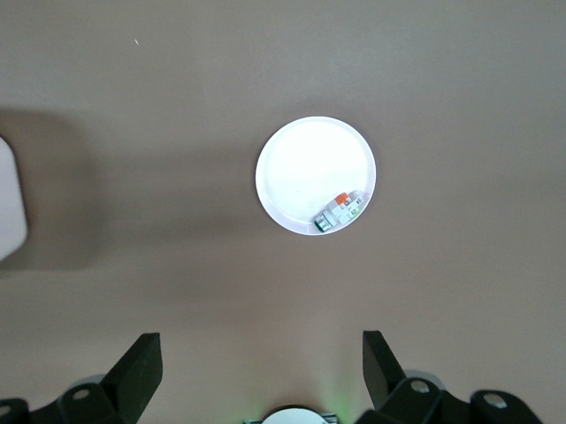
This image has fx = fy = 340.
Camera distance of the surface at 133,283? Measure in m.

0.584m

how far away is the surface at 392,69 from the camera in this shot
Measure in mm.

497mm

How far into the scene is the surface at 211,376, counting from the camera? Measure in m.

0.649m

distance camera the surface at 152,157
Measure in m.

0.522m

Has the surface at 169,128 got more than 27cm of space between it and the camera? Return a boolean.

true

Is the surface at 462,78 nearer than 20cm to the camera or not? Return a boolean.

false

